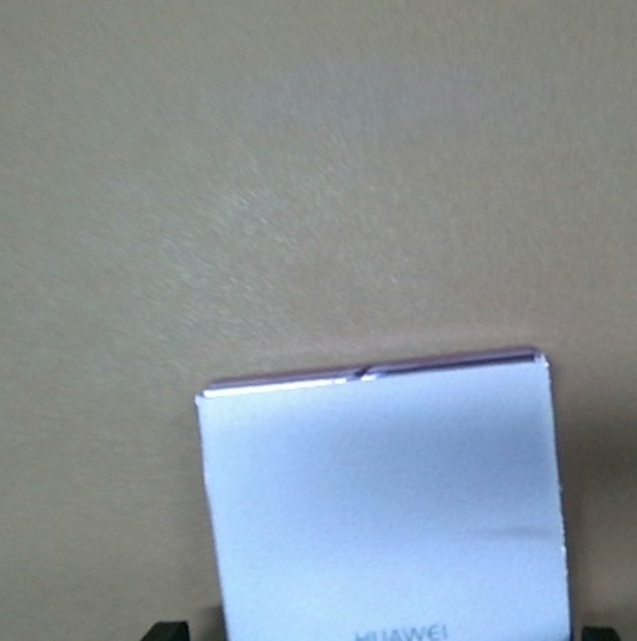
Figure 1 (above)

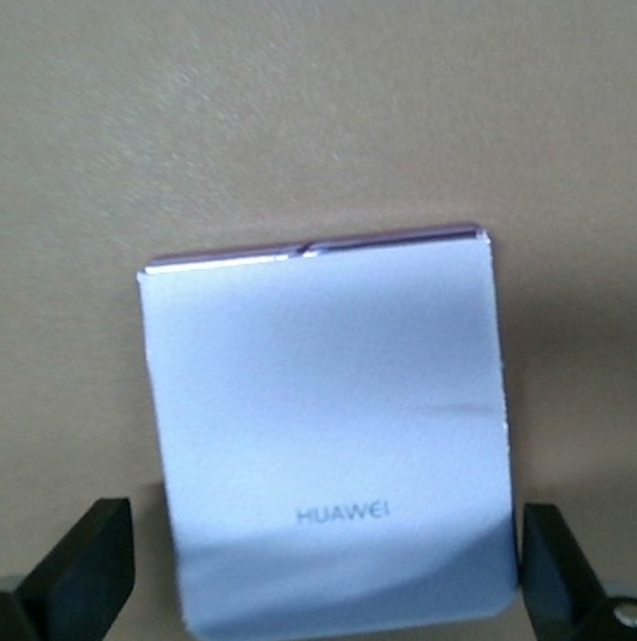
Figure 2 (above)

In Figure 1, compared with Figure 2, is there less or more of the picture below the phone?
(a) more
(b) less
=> (b)
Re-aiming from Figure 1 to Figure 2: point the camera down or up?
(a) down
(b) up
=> (a)
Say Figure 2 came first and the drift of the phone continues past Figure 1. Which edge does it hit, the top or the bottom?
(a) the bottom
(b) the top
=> (a)
